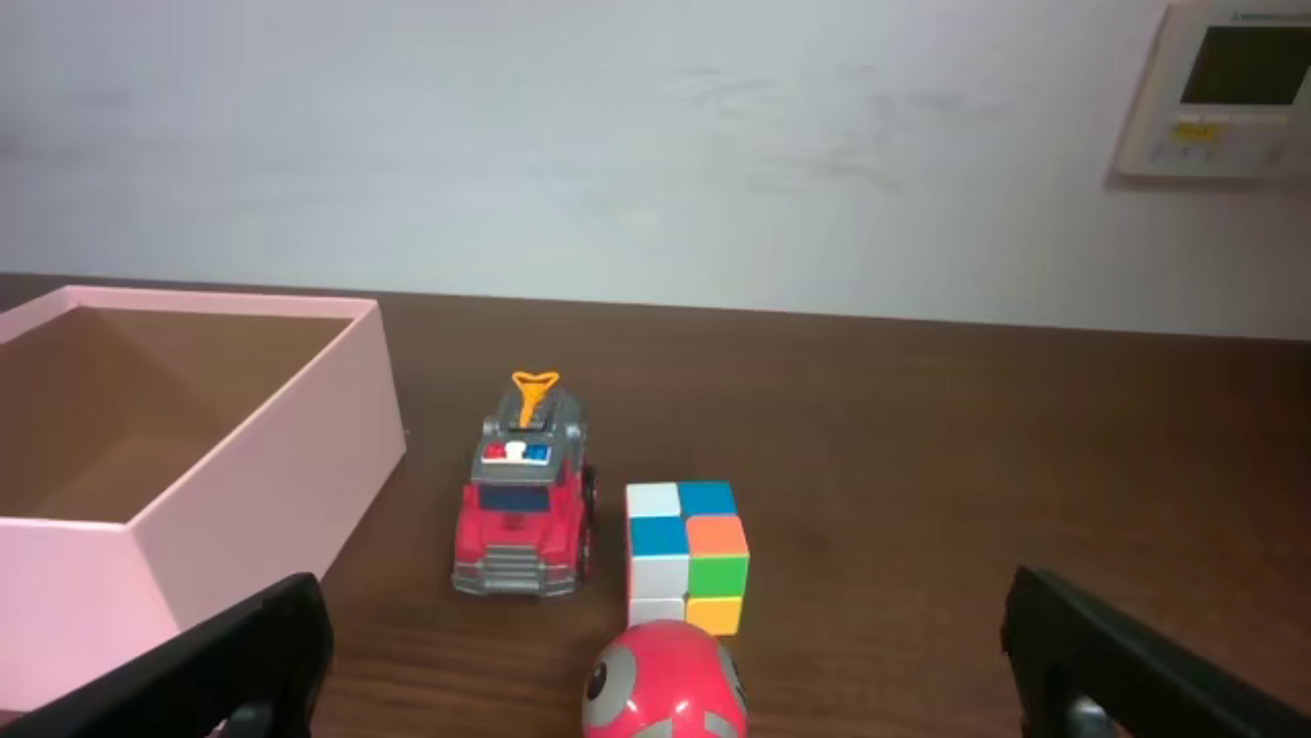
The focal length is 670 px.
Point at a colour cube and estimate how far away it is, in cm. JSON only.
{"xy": [687, 552], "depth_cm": 27.8}
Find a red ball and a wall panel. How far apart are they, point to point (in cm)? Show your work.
Red ball: pixel (664, 687), depth ~ 21.8 cm
Wall panel: pixel (1225, 87), depth ~ 49.1 cm
Difference across the image ~ 52.8 cm
Depth difference = 49.1 - 21.8 = 27.3 cm
Total distance = sqrt(difference across the image**2 + depth difference**2) = sqrt(52.8**2 + 27.3**2) = 59.4 cm
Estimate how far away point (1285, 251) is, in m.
0.550
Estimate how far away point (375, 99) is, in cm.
56.7
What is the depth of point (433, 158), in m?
0.587
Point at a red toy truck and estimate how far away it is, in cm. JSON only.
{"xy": [525, 511], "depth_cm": 30.4}
